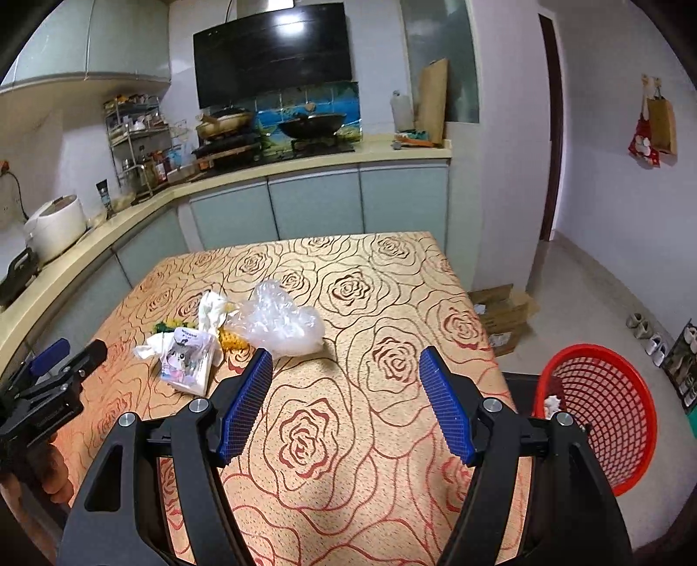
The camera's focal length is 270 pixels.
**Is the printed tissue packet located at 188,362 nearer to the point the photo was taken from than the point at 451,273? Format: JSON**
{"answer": true}

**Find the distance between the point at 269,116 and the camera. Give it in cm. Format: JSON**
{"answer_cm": 124.9}

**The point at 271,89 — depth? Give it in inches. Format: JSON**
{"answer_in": 43.3}

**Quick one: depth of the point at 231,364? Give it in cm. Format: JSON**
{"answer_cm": 28.3}

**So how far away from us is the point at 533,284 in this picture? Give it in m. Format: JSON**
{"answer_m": 1.378}

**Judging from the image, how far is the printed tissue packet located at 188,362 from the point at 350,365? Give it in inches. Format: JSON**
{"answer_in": 6.8}

